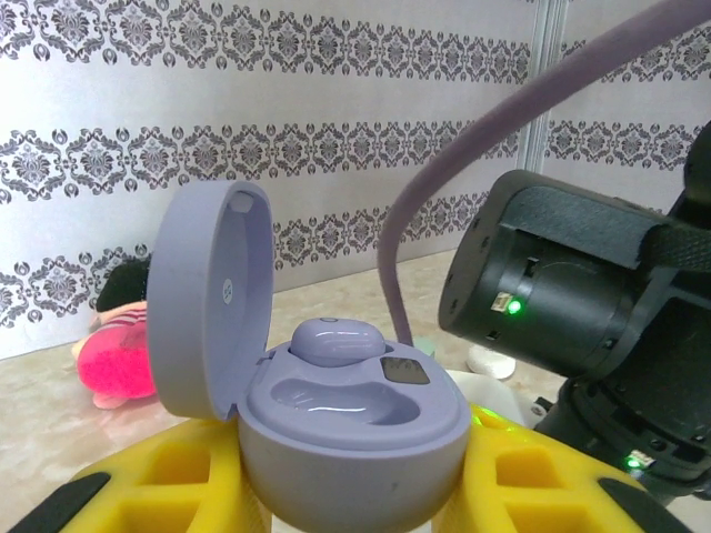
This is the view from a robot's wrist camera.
Taking the lavender charging case @ 356,439 as the reference, pixel 269,133 is farther away by 20 inches.
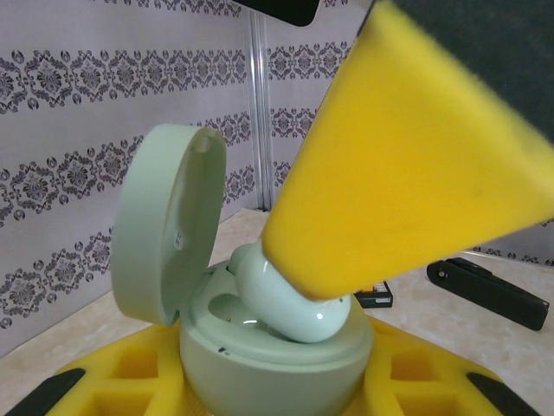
Taking pixel 363,119 as the reference, pixel 540,277 is farther away by 19 inches.
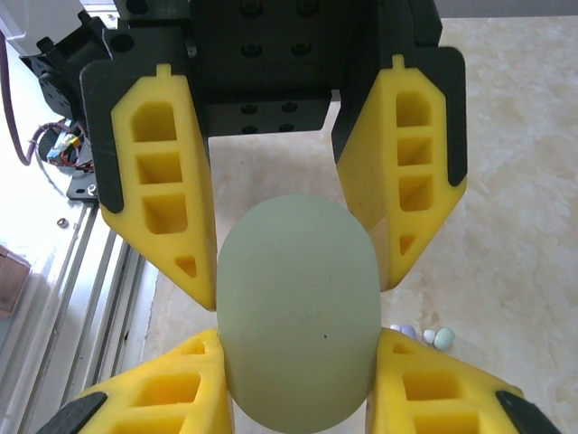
Taking pixel 412,254 as the reference, the earbuds @ 436,337 is farther away by 9 inches.
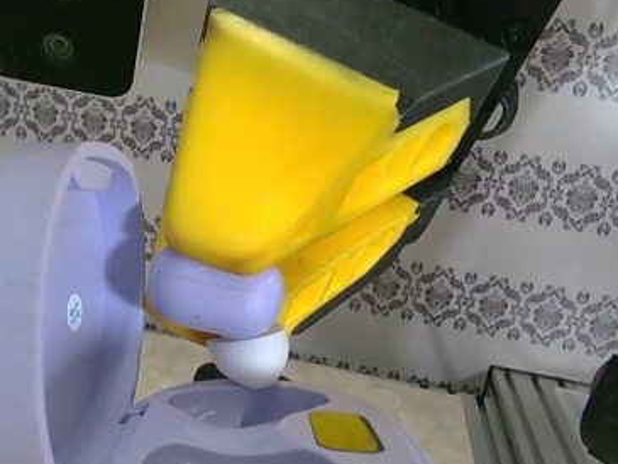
Taking the lavender earbud @ 212,298 as the reference, pixel 325,253 is farther away by 1 inch.
